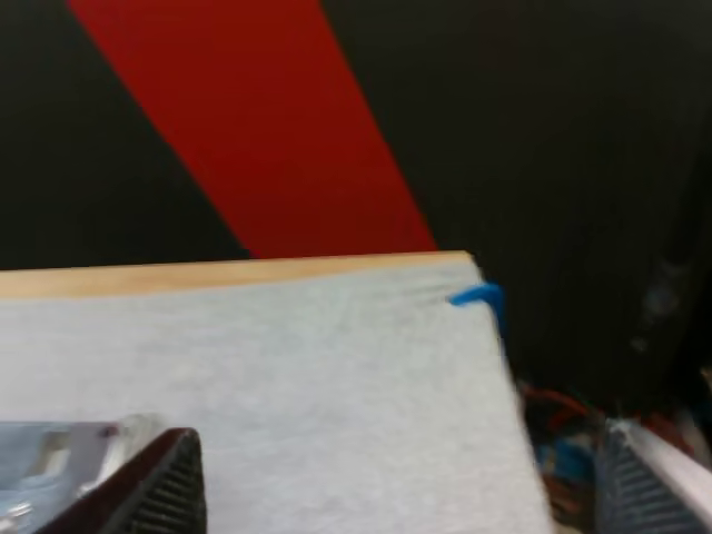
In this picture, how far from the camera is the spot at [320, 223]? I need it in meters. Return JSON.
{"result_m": 1.057}

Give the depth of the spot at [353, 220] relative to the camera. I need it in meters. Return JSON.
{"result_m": 1.056}

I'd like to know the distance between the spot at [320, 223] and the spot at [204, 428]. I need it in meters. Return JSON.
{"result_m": 0.529}

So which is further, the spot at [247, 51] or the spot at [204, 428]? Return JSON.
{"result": "spot at [247, 51]"}

